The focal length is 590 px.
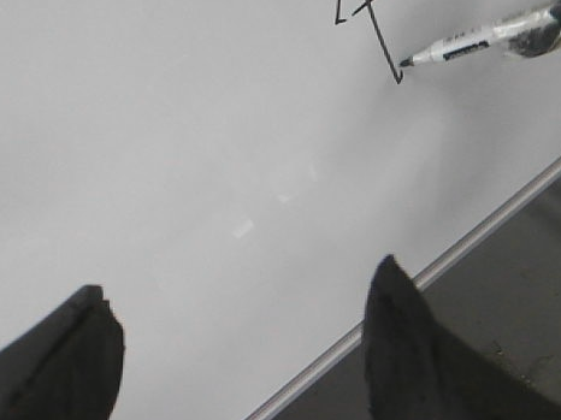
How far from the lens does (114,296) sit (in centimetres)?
36.0

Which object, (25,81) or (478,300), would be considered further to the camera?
(478,300)

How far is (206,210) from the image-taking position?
37.3 centimetres

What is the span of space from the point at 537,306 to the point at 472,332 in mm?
129

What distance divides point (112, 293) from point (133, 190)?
6.6 centimetres

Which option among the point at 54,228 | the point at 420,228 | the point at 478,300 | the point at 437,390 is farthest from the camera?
the point at 478,300

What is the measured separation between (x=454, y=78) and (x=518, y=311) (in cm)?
79.8

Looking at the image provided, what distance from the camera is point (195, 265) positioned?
38.3cm

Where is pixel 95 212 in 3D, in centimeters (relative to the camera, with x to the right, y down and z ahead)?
(-10.6, 0.1, 33.5)

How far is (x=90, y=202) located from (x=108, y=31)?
0.095 metres

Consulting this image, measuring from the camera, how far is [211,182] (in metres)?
0.367

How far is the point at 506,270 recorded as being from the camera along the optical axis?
1159 mm

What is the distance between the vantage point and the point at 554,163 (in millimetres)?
531

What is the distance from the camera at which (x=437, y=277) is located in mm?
501

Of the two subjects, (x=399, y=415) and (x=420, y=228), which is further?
(x=420, y=228)

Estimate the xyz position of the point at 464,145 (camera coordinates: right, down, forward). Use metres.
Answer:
(0.141, -0.050, 0.469)

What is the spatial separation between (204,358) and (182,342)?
24 millimetres

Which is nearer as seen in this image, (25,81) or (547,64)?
(25,81)

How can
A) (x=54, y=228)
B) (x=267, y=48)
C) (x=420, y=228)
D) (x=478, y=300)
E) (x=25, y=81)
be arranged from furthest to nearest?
(x=478, y=300) > (x=420, y=228) > (x=267, y=48) > (x=54, y=228) > (x=25, y=81)

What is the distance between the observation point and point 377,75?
15.92 inches

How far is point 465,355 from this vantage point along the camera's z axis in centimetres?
8.9

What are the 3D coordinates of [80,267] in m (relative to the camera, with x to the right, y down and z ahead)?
(-0.117, 0.034, 0.342)

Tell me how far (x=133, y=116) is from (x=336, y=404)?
85.5 cm
